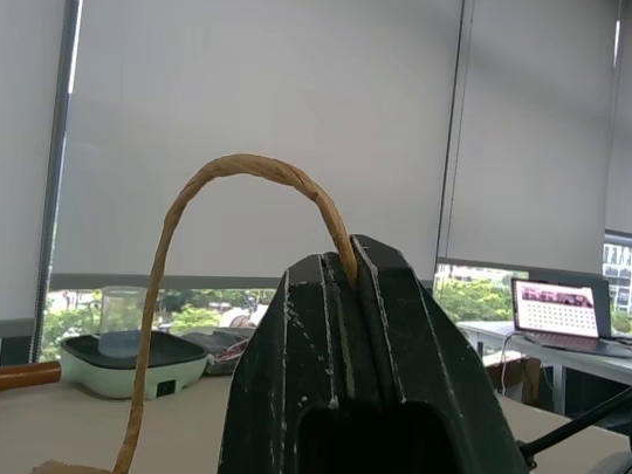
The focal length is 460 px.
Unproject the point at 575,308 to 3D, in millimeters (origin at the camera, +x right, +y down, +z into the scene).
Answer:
(838, 231, 1508)

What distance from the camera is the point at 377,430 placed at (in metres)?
0.061

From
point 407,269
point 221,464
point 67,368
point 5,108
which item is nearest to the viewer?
point 221,464

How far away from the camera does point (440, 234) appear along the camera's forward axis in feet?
5.030

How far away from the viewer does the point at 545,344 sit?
4.490ft

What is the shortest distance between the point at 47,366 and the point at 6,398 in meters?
0.056

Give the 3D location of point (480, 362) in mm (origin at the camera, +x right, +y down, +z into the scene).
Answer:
(23, 17, 64)

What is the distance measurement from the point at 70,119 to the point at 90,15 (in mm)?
200

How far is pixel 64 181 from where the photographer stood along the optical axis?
801 mm

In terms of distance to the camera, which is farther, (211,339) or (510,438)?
(211,339)

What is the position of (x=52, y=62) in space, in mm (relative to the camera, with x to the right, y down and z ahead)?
(-461, -306, 772)

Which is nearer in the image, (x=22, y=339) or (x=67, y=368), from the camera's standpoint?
(x=67, y=368)

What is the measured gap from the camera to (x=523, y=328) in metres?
1.461

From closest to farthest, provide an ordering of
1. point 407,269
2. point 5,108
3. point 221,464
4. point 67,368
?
point 221,464 < point 407,269 < point 67,368 < point 5,108

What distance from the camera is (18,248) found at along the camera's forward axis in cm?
74.8

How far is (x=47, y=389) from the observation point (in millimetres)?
564

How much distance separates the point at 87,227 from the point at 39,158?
14.5cm

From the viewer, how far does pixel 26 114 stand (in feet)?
2.455

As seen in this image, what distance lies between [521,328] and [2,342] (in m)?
1.379

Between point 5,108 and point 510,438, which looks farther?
point 5,108

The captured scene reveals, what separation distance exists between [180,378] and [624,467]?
19.47 inches

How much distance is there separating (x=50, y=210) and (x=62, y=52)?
0.931 ft

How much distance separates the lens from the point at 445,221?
61.70 inches
